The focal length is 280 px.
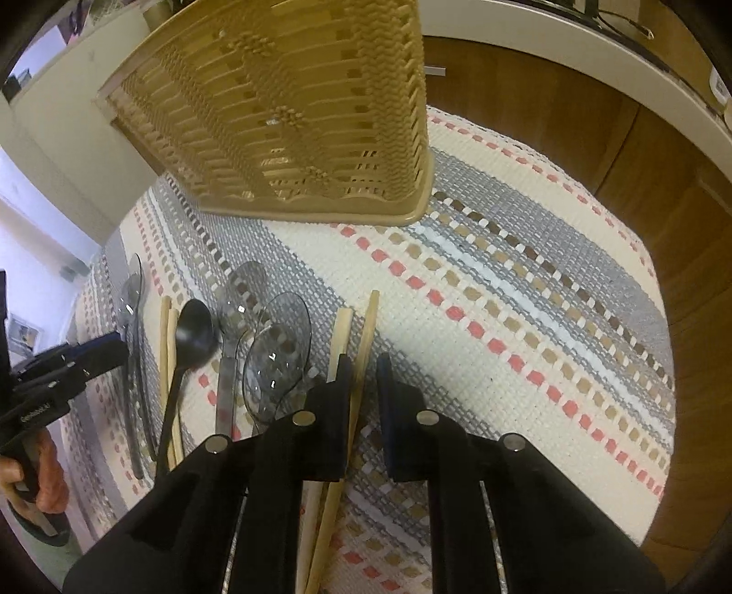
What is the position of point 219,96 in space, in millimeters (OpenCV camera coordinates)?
(-63, -88, 88)

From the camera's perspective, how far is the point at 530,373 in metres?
0.11

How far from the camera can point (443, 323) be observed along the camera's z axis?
13.2cm

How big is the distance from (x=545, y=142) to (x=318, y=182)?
29.6 cm

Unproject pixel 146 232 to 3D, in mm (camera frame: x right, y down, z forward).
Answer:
(-221, -65, 216)

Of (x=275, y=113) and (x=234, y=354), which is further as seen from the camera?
(x=234, y=354)

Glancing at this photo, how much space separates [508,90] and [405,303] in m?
0.27

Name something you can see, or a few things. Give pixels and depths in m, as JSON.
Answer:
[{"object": "black spoon", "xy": [192, 338], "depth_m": 0.139}]

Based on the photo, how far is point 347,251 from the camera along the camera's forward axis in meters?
0.16

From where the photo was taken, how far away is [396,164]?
0.388ft

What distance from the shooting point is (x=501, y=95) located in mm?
221

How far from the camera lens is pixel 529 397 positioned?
0.358ft

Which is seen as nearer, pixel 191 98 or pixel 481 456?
pixel 481 456

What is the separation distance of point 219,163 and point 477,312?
0.16 meters

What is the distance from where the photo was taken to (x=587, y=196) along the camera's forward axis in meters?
0.14

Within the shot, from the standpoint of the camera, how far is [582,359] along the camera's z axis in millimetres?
109

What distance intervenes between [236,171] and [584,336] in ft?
0.69

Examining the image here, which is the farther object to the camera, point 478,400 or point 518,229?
point 518,229
